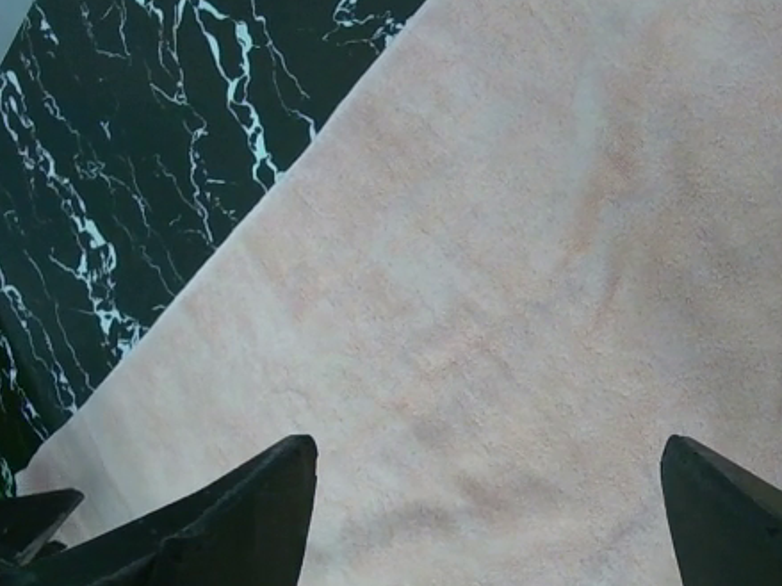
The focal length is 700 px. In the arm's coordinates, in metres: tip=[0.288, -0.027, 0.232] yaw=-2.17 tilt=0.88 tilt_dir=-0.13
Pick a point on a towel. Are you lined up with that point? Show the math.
Towel: at (592, 228)
Where the gripper would land, going straight down: (708, 356)
Error right in the image ≈ -0.058 m
Error up in the image ≈ 0.062 m
Image right, in the arm's axes = (cos(yaw), sin(yaw)) = (cos(-2.17), sin(-2.17)) = (-0.564, -0.826)
Image up, in the arm's axes = (-sin(yaw), cos(yaw)) = (0.826, -0.564)
Move = error right * image right + error up * image up = -0.058 * (-0.564, -0.826) + 0.062 * (0.826, -0.564) = (0.084, 0.013) m
Target = tip + move = (0.288, -0.027) + (0.084, 0.013) = (0.372, -0.014) m
Distance to move = sqrt(0.084^2 + 0.013^2) = 0.085 m
Lined up (within 0.02 m)? 0.085 >= 0.02, so no
